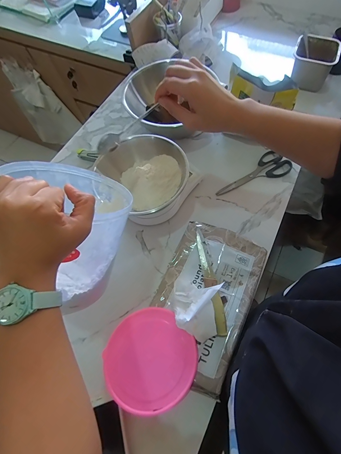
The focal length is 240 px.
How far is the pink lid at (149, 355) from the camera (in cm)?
41.9
